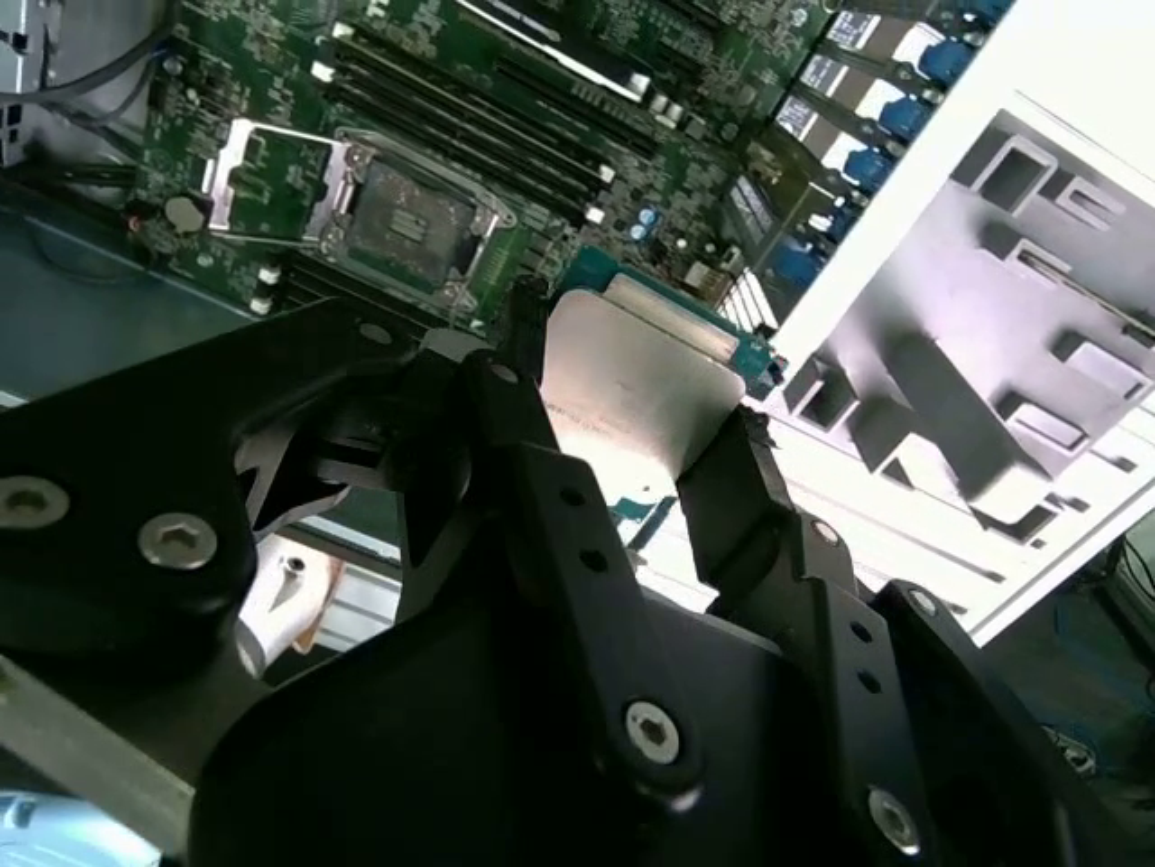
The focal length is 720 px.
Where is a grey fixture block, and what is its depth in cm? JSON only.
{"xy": [1000, 479], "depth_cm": 31.7}
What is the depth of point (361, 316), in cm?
10.6
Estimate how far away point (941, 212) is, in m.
0.391
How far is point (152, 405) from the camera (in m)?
0.075
